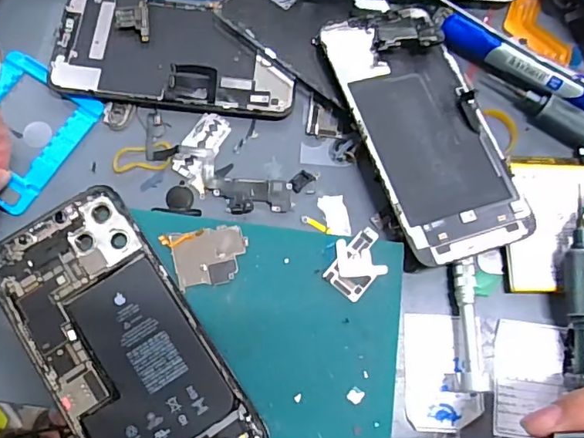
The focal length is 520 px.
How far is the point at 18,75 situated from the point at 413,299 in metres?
0.267

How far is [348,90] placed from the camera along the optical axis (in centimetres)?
30.2

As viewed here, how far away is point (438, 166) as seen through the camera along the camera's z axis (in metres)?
0.291

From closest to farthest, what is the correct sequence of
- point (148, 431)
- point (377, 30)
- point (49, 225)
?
point (148, 431), point (49, 225), point (377, 30)

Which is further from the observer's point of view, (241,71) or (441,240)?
(241,71)

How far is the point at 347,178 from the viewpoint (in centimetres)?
30.3

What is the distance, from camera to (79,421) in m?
0.236

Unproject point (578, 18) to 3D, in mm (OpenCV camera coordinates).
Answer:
(178, -124, 341)

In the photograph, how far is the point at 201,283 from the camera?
264mm

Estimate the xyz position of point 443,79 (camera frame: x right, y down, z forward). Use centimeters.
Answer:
(8.9, -8.2, 31.7)

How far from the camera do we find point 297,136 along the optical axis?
0.309m

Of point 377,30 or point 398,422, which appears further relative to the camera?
point 377,30

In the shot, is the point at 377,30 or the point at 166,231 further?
the point at 377,30

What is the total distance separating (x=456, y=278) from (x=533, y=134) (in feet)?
0.343

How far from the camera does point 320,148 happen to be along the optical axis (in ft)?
1.007

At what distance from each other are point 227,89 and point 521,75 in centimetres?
17.3

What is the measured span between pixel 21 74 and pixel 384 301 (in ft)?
0.827

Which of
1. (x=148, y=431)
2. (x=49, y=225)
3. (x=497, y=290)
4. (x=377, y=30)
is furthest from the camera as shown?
(x=377, y=30)

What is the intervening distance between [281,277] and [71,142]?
0.148 m

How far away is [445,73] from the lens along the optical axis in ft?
1.049

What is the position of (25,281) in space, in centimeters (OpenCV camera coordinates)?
(-13.4, 3.2, 25.2)

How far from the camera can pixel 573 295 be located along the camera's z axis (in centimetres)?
27.5

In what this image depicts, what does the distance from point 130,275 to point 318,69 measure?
6.40 inches
